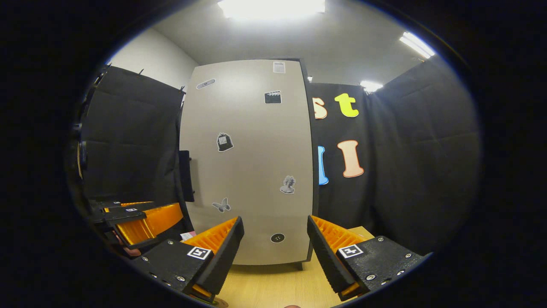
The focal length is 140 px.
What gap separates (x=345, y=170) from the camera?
0.841 metres

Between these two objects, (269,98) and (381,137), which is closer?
(269,98)

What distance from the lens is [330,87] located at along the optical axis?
1037mm

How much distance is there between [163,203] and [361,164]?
4.919ft

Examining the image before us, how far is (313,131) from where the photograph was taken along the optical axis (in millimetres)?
337

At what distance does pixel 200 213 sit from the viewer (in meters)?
0.302

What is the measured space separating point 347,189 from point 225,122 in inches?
33.93

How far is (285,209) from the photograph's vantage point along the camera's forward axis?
326 mm

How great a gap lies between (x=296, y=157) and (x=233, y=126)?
0.179m

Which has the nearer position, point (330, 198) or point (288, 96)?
point (288, 96)

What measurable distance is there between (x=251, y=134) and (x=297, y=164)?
0.453 feet

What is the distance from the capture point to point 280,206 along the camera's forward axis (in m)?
0.325

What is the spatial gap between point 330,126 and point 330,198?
590 mm

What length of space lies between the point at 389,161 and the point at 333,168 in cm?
43.8

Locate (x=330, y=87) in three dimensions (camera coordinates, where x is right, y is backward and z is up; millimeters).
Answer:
(533, -1037, 734)

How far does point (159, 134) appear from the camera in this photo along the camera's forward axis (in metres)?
0.824

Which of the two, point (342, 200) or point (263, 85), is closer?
point (263, 85)

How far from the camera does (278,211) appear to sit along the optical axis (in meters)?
0.324

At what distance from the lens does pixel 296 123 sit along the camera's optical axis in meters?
0.332

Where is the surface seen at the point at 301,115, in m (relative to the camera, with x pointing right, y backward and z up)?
(0.072, -0.334, 0.122)

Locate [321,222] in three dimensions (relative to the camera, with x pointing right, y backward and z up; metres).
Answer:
(0.051, -0.124, -0.080)
